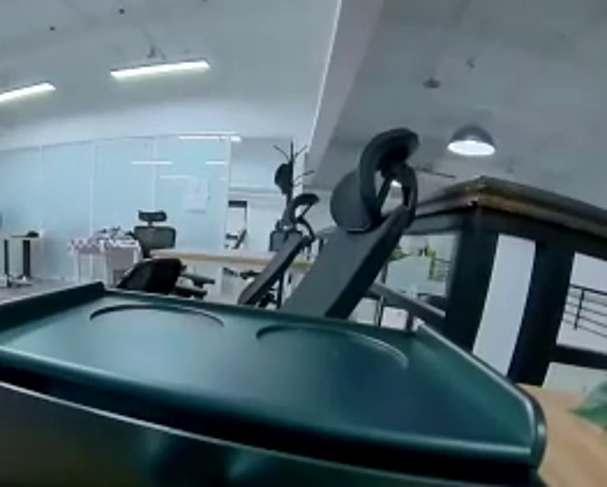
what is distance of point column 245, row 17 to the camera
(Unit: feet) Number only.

13.9

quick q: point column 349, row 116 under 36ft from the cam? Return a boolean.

True

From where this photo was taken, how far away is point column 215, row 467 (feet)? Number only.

0.3

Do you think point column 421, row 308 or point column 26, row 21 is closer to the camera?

point column 421, row 308

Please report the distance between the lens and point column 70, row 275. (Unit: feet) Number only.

15.6

